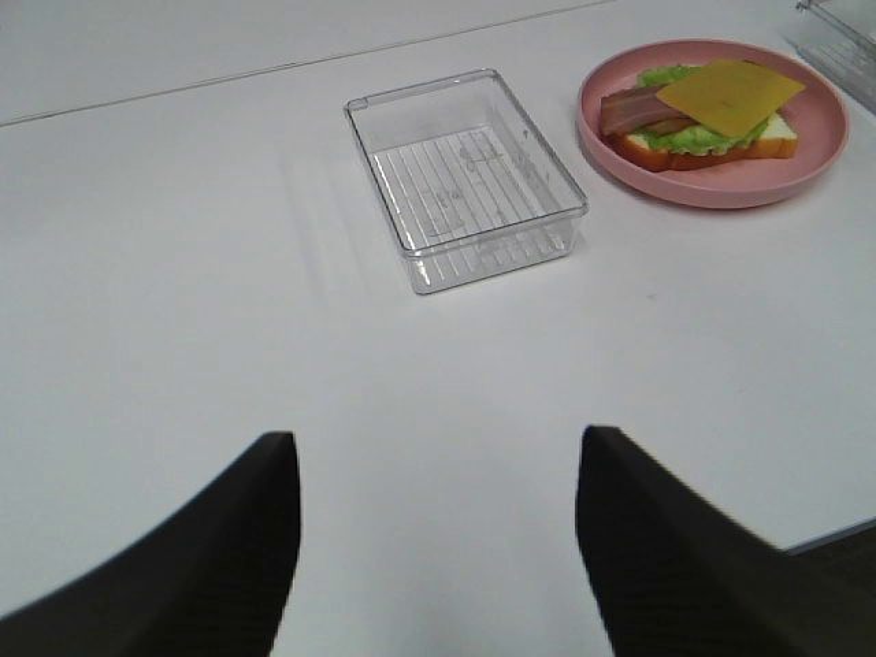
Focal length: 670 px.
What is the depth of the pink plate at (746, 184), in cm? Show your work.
Actual size ≈ 20.5 cm
Edges: (578, 123), (846, 123)
Apparent size = 846 − 578 = 268 px
Distance from the camera = focal length × actual size / apparent size = 670 × 20.5 / 268 = 51.2 cm
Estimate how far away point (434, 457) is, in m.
0.392
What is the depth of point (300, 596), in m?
0.345
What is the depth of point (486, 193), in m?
0.545
